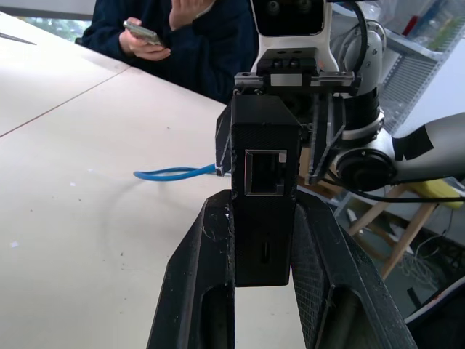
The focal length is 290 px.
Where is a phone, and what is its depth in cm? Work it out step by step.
Location: (145, 33)
Edges: (123, 23), (160, 42)
Size in the image = √((160 − 123)² + (42 − 23)²) = 42 px
Actual size ≈ 8.0 cm
Depth = focal length × actual size ÷ size in the image = 290 × 8.0 ÷ 42 = 55.2 cm
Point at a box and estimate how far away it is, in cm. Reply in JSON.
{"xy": [263, 217], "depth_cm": 8.9}
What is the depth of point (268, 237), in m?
0.09
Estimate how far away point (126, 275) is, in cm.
24.3
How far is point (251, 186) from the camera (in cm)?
8.7
